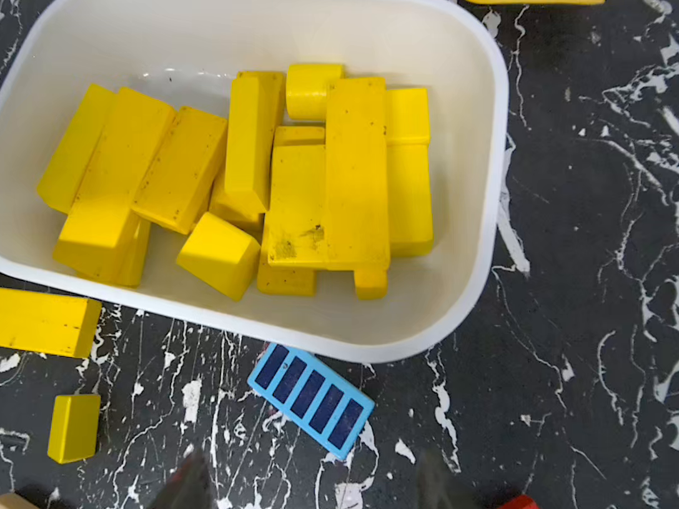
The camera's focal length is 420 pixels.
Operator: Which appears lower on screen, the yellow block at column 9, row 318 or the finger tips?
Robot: the finger tips
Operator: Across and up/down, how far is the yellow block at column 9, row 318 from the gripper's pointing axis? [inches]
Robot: left 6.7 inches, down 2.2 inches
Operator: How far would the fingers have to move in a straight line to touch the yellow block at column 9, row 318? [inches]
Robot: 8.6 inches
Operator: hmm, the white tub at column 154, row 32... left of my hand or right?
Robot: left
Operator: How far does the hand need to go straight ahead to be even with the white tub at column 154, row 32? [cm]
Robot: 21.5 centimeters
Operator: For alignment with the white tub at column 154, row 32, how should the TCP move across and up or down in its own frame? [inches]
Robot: left 3.9 inches, up 3.0 inches
